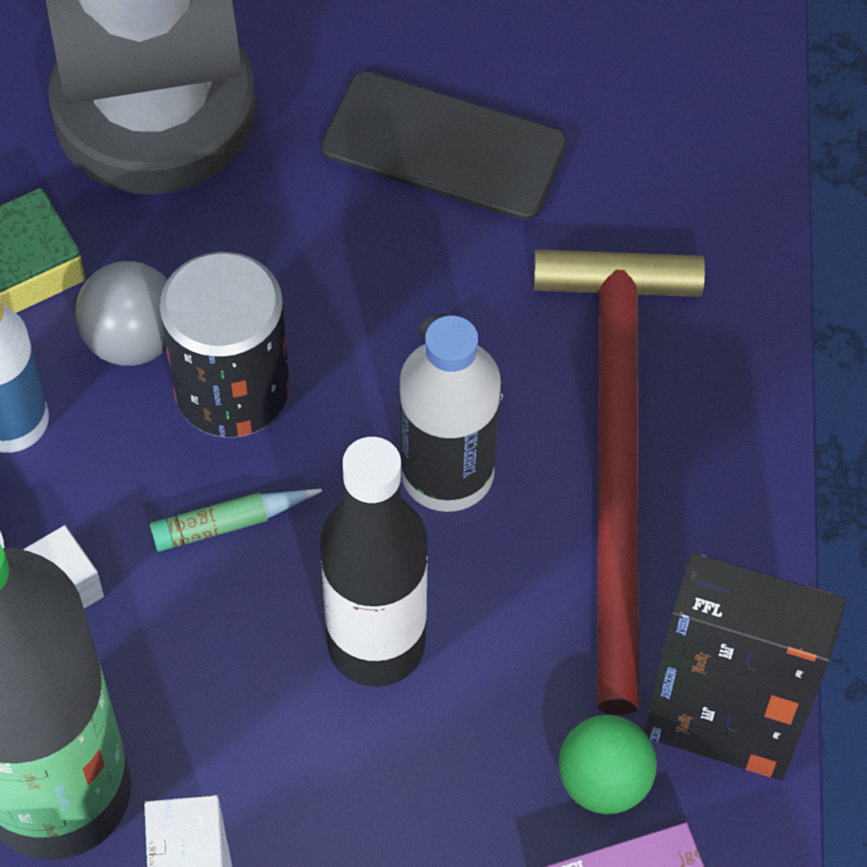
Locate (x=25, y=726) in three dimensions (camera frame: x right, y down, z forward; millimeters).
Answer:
(-207, 149, 1202)

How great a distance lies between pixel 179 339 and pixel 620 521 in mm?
291

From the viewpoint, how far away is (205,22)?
1.495 metres

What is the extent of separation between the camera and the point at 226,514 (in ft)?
4.812

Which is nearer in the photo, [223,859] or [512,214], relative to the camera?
[223,859]

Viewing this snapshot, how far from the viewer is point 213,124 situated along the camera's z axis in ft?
5.213

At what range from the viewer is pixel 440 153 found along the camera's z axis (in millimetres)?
1612

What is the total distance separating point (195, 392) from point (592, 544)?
26.4 cm

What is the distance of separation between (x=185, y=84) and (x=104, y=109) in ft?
0.252

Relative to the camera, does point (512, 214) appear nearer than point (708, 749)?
No

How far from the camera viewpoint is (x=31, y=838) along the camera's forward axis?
1346 millimetres

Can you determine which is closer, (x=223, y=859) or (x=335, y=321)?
(x=223, y=859)

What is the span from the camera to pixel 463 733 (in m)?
1.418

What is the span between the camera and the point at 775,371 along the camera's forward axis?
5.057 feet

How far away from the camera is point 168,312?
56.26 inches

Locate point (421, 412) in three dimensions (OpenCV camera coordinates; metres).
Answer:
(-0.007, -0.012, 1.393)

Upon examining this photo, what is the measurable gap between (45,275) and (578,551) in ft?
1.278
